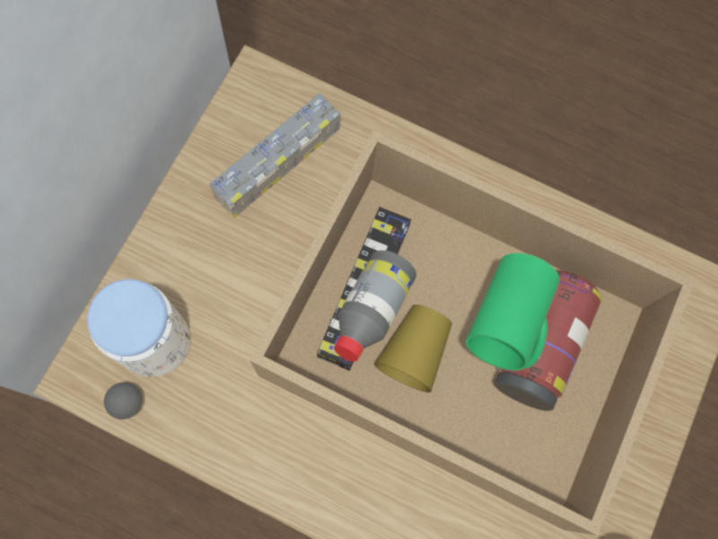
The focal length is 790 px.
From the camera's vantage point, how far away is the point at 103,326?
817 millimetres

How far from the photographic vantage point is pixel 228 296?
979 millimetres

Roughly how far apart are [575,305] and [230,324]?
1.351 ft

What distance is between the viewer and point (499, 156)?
6.003 feet

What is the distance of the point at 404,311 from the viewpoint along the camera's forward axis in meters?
0.980

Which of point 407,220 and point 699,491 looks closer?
point 407,220

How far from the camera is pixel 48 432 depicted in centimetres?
161.9

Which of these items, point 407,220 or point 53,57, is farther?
point 407,220

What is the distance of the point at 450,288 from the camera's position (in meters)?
0.991

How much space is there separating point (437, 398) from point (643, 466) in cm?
25.8

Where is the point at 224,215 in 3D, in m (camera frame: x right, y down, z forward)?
(-0.171, -0.069, 1.007)

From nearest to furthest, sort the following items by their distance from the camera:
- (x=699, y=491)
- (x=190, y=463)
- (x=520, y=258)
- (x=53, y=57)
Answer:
(x=53, y=57) → (x=520, y=258) → (x=190, y=463) → (x=699, y=491)

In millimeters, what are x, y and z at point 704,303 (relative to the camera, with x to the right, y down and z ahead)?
(438, 43, 1003)

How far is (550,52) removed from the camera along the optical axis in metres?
1.910

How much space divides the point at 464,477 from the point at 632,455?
21.3 centimetres

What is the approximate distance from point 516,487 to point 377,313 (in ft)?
0.760

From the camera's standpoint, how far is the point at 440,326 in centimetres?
91.4

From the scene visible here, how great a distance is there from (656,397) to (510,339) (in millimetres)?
281

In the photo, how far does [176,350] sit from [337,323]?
187 millimetres

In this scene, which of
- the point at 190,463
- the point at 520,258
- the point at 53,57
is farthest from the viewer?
the point at 190,463

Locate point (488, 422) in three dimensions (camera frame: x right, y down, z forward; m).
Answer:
(0.155, 0.183, 0.948)

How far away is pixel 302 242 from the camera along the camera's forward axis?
3.286 ft
